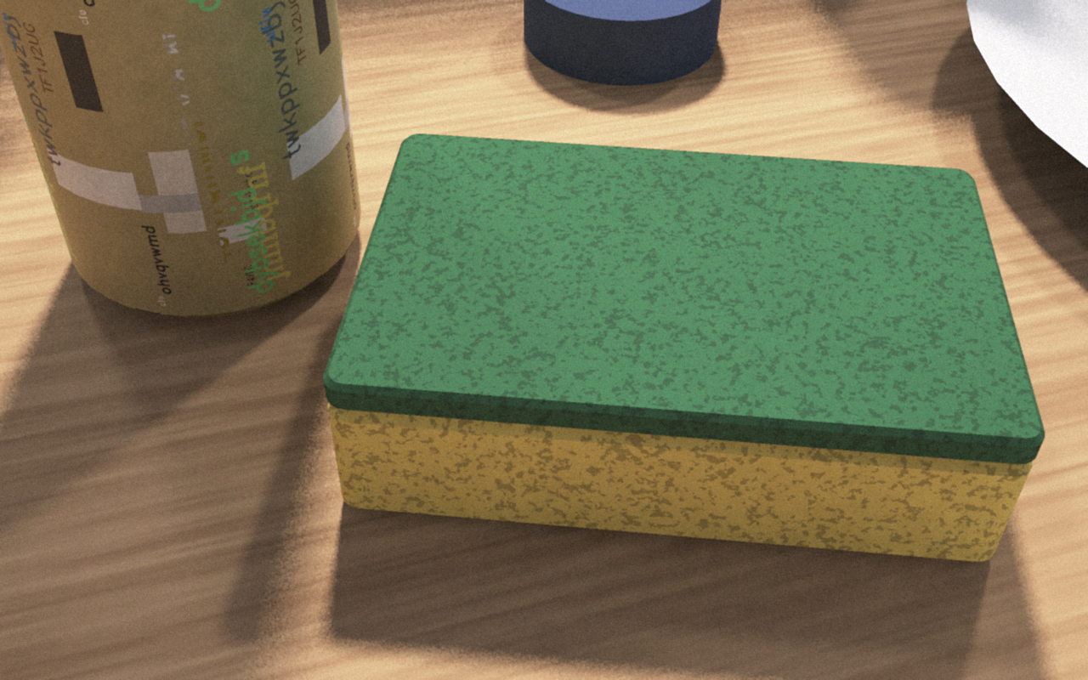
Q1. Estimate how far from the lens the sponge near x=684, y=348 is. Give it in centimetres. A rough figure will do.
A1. The distance between the lens and the sponge near x=684, y=348 is 20 cm.

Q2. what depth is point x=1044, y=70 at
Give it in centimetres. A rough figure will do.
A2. The estimated depth of point x=1044, y=70 from the camera is 30 cm.

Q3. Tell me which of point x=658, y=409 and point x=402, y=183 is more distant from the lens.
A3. Between point x=658, y=409 and point x=402, y=183, the one lying at greater depth is point x=402, y=183.

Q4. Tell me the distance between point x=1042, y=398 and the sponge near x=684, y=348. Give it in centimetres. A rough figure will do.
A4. A string stretched from point x=1042, y=398 to the sponge near x=684, y=348 would measure 8 cm.

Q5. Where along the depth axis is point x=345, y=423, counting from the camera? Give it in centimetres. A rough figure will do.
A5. The image puts point x=345, y=423 at a depth of 20 cm.

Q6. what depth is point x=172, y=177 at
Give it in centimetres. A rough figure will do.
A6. The estimated depth of point x=172, y=177 from the camera is 22 cm.

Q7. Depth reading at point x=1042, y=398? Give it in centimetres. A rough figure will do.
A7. The z-distance from the camera to point x=1042, y=398 is 24 cm.

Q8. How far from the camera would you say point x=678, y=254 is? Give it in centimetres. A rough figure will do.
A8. Measured from the camera, point x=678, y=254 is 22 cm away.

